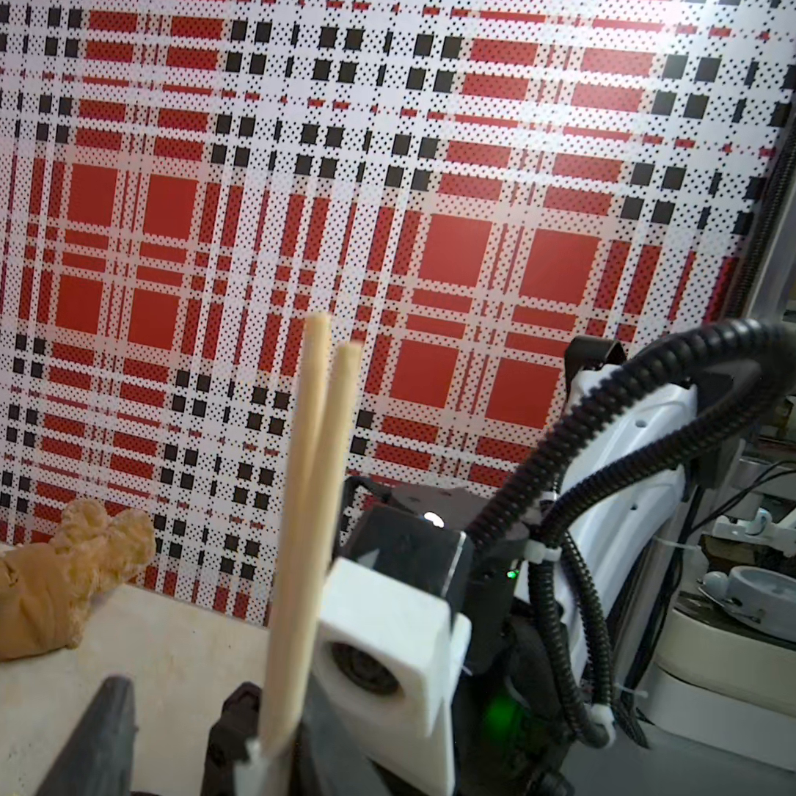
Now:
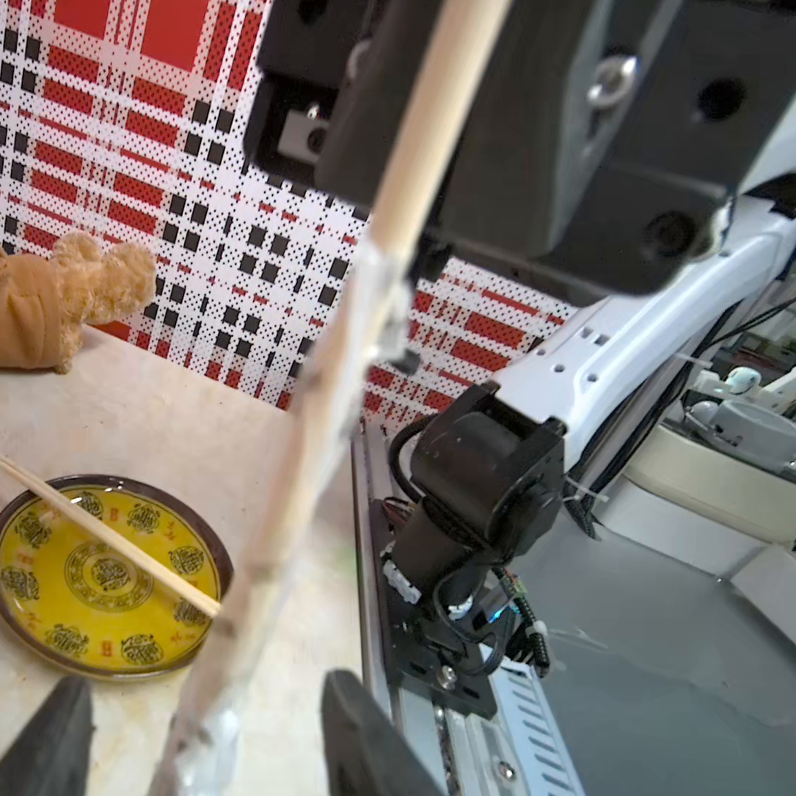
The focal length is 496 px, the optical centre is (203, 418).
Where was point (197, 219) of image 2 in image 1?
[190, 462]
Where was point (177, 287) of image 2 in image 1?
[178, 522]
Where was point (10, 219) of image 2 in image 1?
[24, 479]
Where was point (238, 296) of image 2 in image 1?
[235, 524]
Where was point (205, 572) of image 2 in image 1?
out of view
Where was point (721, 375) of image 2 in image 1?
[732, 517]
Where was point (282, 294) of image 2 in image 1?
[275, 518]
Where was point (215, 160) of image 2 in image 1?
[199, 413]
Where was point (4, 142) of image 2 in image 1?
[17, 417]
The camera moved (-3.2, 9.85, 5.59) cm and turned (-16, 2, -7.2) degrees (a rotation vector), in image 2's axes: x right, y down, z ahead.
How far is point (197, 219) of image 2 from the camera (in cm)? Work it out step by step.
Same point in image 1: (190, 462)
Lens distortion: small, but non-square pixels can throw off triangulation
Depth: about 64.7 cm
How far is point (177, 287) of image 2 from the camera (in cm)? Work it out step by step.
Same point in image 1: (178, 522)
Lens distortion: small, but non-square pixels can throw off triangulation
Depth: about 68.7 cm
